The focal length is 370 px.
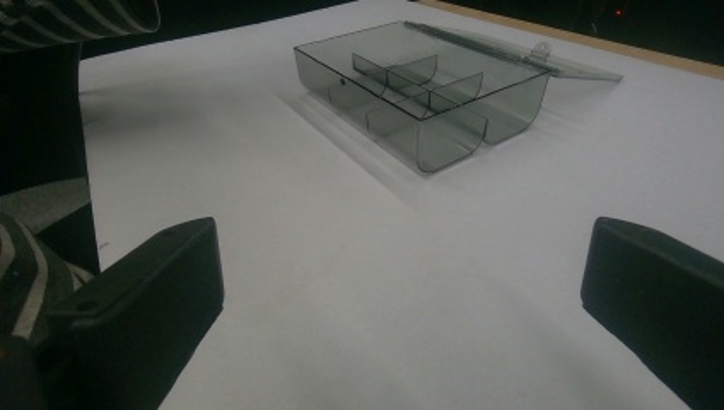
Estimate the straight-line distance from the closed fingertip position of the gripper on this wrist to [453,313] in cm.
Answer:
8.0

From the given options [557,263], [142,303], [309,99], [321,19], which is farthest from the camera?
[321,19]

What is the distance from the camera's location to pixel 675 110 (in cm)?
30.5

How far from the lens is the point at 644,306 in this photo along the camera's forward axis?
2.97 inches

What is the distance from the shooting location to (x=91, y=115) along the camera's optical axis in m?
0.348

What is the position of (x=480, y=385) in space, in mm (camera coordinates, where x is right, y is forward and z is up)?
(47, 145, -71)

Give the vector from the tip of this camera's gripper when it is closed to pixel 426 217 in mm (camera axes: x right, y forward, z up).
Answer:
(29, 108, -1)

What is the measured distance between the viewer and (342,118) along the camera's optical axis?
31.8 cm

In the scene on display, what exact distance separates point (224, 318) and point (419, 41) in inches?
12.39

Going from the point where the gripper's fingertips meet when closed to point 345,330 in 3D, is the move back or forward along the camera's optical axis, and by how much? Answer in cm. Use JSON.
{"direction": "forward", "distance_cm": 5.4}

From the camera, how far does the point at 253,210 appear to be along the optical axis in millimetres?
233

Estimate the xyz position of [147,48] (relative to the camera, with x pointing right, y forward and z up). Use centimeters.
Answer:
(-28.7, 49.5, 21.0)

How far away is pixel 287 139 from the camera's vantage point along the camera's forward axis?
0.298m

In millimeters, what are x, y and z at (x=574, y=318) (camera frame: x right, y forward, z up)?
(95, 165, -51)

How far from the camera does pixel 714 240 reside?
19.6cm

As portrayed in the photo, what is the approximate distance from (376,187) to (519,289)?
0.354 ft

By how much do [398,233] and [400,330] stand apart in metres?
0.062

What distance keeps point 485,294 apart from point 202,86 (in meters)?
0.353

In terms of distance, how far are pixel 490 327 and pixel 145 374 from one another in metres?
0.141

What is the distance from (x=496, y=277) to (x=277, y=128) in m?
0.212

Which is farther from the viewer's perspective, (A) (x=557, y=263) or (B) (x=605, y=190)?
(B) (x=605, y=190)

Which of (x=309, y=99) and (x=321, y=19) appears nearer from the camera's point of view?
(x=309, y=99)

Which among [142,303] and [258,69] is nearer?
[142,303]

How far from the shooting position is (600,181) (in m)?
0.238

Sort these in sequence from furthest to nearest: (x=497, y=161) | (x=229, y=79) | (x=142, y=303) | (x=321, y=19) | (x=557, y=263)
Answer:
(x=321, y=19)
(x=229, y=79)
(x=497, y=161)
(x=557, y=263)
(x=142, y=303)

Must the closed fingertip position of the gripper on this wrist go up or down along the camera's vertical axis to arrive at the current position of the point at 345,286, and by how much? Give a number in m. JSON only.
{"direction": "down", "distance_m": 0.034}

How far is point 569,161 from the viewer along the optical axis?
25.7 cm
